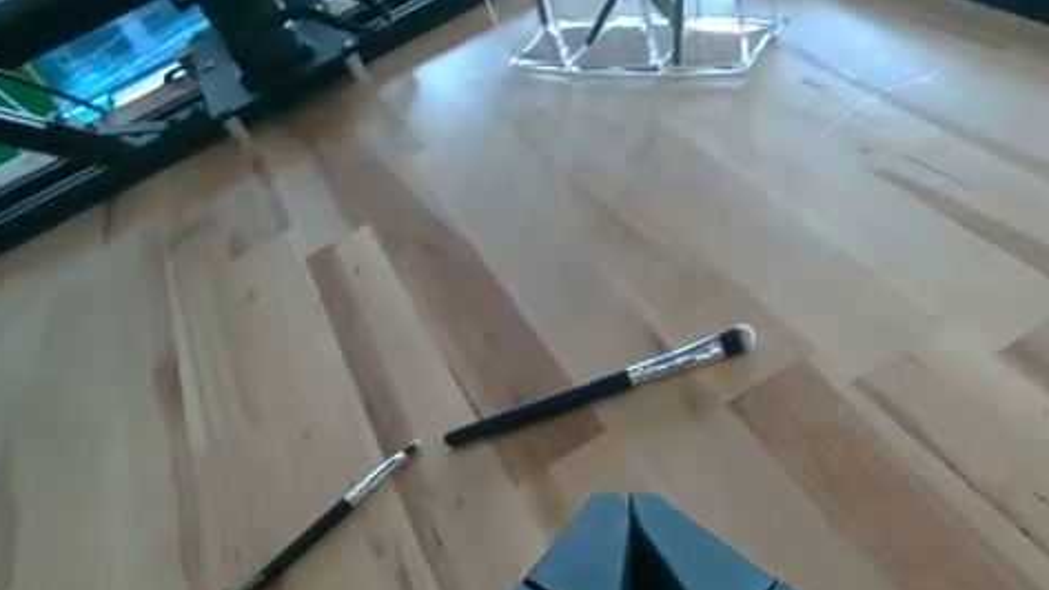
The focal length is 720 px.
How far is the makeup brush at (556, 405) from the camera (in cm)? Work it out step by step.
True size ≈ 13.8 cm
Endpoints: (450, 445), (754, 334)
Size in pixels = √((754 − 450)² + (445 − 334)²) = 324 px
Distance from the camera = focal length × true size ÷ size in pixels = 720 × 13.8 ÷ 324 = 30.7 cm
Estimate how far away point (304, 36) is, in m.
0.573
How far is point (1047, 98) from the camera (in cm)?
34.7
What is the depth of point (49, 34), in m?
0.804
